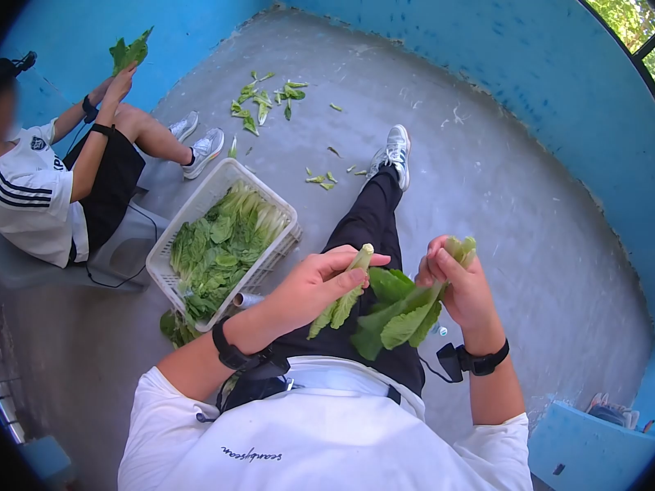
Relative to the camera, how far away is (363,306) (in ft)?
1.967

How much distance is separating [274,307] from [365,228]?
46.8 cm

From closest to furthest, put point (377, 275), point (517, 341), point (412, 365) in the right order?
1. point (377, 275)
2. point (412, 365)
3. point (517, 341)

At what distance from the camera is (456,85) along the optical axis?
1224 mm

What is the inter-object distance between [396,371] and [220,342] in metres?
0.362

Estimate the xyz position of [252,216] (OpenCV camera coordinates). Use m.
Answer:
(-0.285, -0.109, 0.930)

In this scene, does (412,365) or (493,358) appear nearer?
(493,358)

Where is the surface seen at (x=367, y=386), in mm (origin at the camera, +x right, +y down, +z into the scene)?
(68, 250, 392)

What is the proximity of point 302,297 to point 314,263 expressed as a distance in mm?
41

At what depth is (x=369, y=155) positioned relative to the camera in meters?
1.139

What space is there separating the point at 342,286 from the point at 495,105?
174.9cm

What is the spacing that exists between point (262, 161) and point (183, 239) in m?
0.534

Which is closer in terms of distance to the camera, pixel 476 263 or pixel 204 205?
pixel 476 263

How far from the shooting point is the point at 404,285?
0.380 m

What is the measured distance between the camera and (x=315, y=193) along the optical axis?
3.636ft

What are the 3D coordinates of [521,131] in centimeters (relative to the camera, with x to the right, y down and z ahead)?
(133.9, -77.1, 122.8)

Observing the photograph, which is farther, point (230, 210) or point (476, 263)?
point (230, 210)

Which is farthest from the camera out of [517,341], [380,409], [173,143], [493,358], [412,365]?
[517,341]

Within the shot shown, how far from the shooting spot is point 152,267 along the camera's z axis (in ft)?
2.542

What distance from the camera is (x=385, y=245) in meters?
0.757

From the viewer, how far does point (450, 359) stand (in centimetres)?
31.8

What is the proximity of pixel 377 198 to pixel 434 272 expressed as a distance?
1.880ft

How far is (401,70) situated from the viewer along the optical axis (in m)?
1.227
